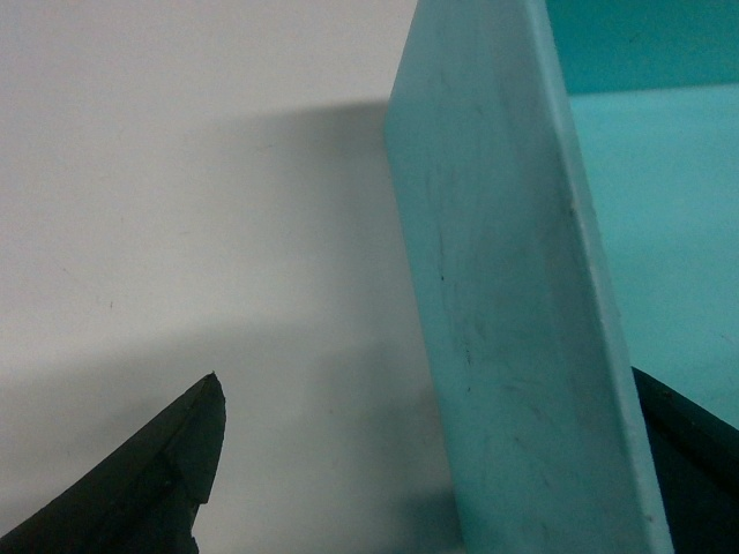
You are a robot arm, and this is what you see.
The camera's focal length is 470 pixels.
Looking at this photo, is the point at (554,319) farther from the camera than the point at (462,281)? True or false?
False
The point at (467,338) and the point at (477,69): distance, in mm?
59 millimetres
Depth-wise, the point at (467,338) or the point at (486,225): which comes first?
The point at (486,225)
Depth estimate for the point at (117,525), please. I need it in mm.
65 millimetres
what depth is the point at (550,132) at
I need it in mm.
62 millimetres
